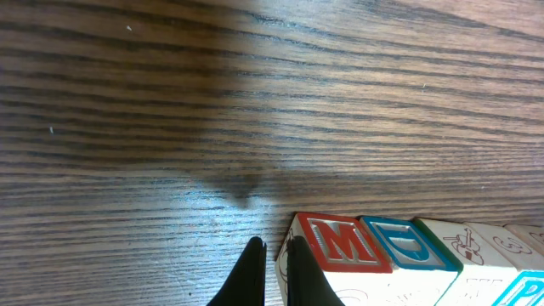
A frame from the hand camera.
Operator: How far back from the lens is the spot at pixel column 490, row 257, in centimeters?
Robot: roughly 11.4 centimeters
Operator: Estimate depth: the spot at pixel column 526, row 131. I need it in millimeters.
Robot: roughly 119 millimeters
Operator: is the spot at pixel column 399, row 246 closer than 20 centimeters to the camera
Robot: yep
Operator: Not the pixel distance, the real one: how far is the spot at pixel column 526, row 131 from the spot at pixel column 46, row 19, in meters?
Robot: roughly 0.176 meters
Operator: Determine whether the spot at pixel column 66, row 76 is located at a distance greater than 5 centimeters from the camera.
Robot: yep
